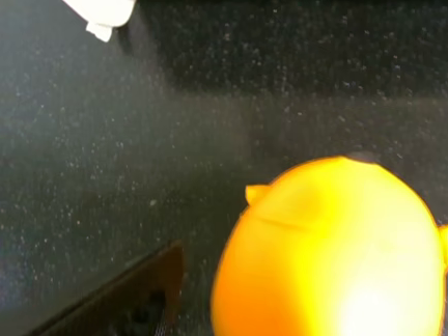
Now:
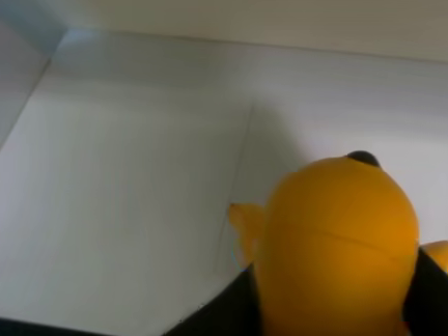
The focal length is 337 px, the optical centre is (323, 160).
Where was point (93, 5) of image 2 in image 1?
out of view
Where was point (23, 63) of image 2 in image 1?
out of view
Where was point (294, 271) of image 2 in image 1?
moved
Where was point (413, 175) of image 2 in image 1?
out of view
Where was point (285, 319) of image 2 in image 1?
moved
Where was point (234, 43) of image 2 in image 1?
out of view
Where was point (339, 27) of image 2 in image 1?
out of view
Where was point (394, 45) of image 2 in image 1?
out of view
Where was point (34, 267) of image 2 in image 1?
out of view
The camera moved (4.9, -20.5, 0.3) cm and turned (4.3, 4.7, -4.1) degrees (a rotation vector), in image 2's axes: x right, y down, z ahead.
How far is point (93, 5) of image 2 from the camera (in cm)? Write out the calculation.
Match in image 1: out of view, so can't triangulate
Estimated depth ≈ 23.2 cm
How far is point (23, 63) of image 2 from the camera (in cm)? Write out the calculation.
Match in image 1: out of view, so can't triangulate
Estimated depth ≈ 23.1 cm
